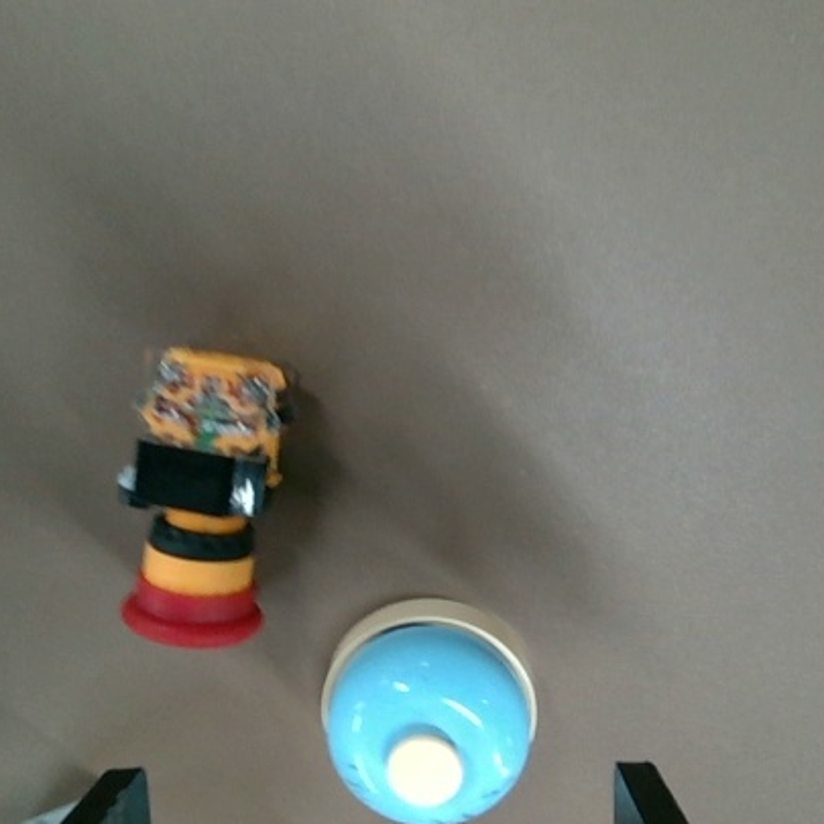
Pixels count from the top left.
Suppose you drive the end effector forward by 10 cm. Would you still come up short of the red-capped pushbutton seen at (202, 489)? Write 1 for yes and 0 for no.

0

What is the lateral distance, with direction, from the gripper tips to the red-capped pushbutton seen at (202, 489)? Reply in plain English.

4.8 cm to the left, roughly.

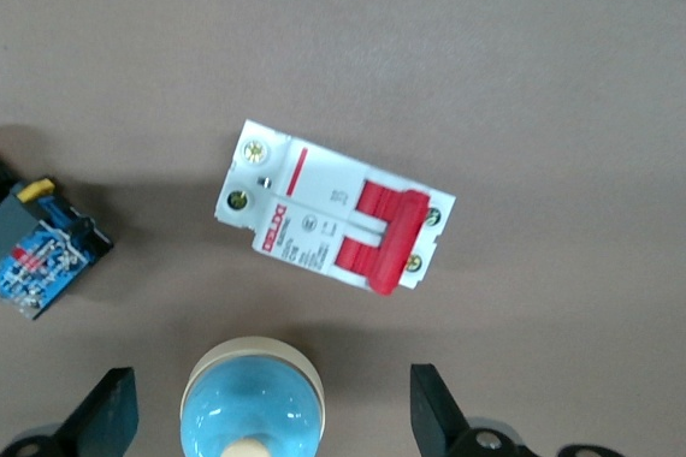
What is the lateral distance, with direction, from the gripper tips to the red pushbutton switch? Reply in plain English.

10.1 cm to the left, roughly.

